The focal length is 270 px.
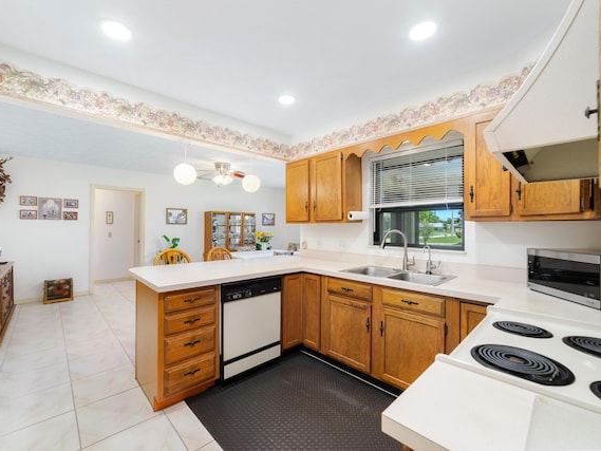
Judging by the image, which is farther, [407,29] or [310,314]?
[310,314]

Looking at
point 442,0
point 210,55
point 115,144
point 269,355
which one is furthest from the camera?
point 115,144

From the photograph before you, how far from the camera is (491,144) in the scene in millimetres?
1001

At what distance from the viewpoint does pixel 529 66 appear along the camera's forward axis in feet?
6.37

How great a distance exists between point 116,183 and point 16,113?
272 cm

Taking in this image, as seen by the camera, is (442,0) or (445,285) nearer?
(442,0)

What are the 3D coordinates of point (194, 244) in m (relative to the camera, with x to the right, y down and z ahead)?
(-2.57, 0.46, 6.52)

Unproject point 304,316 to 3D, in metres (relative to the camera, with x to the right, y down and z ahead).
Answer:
(0.04, 0.92, 2.77)

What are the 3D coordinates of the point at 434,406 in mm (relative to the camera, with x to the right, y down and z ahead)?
(317, 430, 663)

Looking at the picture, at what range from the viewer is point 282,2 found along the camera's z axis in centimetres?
150

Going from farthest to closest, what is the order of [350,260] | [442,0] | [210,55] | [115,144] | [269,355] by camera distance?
[115,144], [350,260], [269,355], [210,55], [442,0]

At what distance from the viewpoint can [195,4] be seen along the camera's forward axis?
1499mm

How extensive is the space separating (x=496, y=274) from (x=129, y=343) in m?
3.60

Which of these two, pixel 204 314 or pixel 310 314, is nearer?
pixel 204 314

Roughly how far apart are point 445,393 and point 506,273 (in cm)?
186

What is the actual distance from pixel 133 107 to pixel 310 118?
5.73 ft

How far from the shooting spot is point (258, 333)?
238 cm

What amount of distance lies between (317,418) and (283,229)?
712cm

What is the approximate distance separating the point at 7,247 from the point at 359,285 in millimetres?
5584

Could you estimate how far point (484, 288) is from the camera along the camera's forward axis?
74.6 inches

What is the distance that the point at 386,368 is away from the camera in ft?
7.06

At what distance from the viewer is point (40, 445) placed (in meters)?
1.53

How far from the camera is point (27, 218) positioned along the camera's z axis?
14.4 ft
